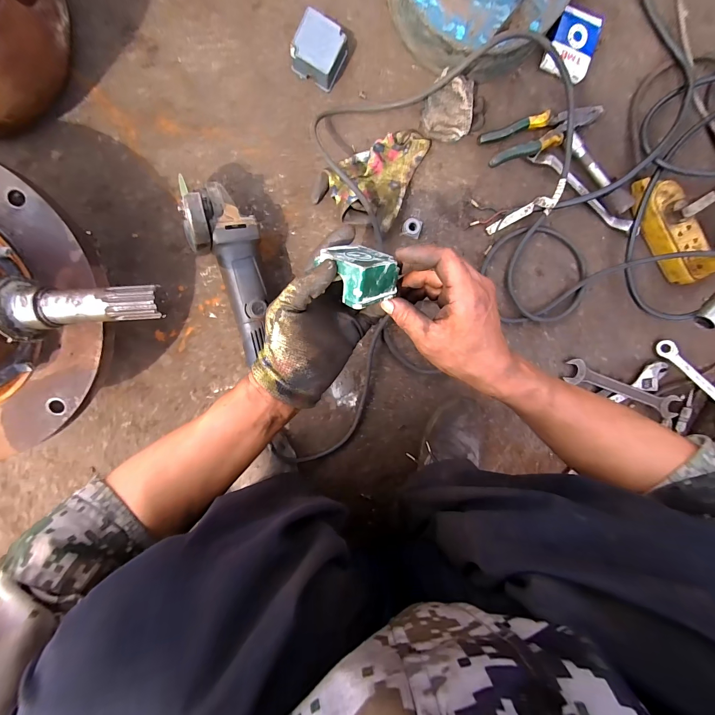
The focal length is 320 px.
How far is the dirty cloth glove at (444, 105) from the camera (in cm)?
46.0
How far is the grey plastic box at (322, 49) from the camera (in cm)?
44.6
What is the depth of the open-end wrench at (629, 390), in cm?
55.6
